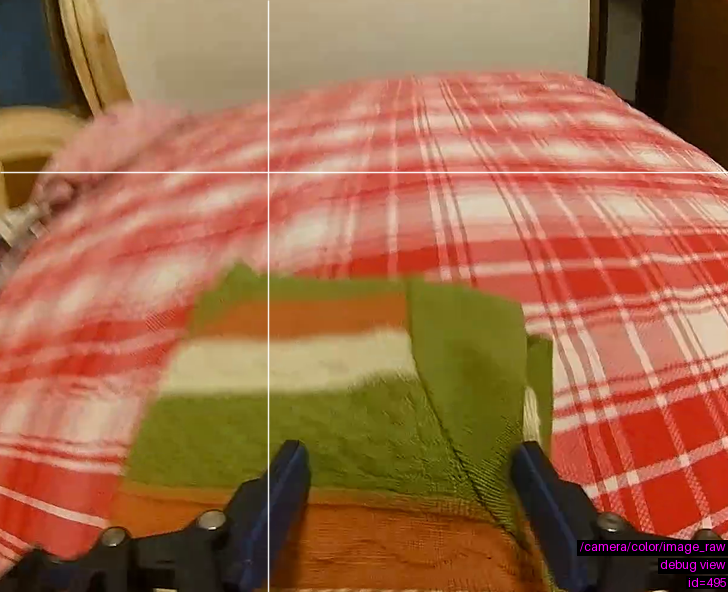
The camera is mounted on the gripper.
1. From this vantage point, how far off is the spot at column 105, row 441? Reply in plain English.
22 cm, roughly.
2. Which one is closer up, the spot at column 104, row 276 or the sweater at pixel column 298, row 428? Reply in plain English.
The sweater at pixel column 298, row 428 is in front.
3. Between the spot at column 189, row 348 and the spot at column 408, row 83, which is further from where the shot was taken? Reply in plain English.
My answer is the spot at column 408, row 83.
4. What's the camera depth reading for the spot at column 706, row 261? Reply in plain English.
Somewhere near 24 cm.
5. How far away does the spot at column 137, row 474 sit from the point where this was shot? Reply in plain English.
13 cm.
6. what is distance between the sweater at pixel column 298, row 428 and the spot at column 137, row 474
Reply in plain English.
It's about 9 cm.
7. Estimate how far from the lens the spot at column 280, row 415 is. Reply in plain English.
Looks like 15 cm.
